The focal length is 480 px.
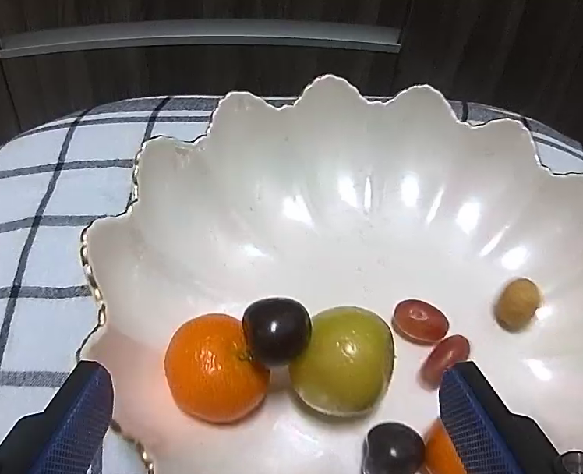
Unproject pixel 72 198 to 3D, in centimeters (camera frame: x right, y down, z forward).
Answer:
(-14.4, -2.6, 29.1)

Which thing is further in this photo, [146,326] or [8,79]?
[8,79]

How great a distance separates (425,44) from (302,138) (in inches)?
17.90

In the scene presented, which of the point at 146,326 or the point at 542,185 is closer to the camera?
the point at 146,326

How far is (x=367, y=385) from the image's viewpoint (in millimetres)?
187

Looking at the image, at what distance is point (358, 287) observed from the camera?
26.5 centimetres

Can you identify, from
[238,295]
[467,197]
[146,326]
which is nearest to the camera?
[146,326]

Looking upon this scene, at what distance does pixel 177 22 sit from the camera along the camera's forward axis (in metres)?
0.59

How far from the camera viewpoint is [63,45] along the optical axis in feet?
1.91

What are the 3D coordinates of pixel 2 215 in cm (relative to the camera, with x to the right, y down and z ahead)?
(-19.1, -1.4, 27.5)

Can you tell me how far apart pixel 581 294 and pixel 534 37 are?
553 mm

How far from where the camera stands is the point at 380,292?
0.26m

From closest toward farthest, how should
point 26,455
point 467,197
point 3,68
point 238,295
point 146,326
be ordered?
point 26,455, point 146,326, point 238,295, point 467,197, point 3,68

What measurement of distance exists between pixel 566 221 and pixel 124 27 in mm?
584

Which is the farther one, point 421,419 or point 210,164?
point 210,164

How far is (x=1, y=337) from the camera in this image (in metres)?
0.22

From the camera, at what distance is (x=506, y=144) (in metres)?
0.28

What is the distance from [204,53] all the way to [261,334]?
54.2 centimetres

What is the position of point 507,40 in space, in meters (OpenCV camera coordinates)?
(0.327, -0.296, 0.627)

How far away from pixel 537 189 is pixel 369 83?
0.46 m

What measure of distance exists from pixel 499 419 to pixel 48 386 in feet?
0.68

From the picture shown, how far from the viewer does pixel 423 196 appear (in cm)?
29.6

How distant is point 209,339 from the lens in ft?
0.62
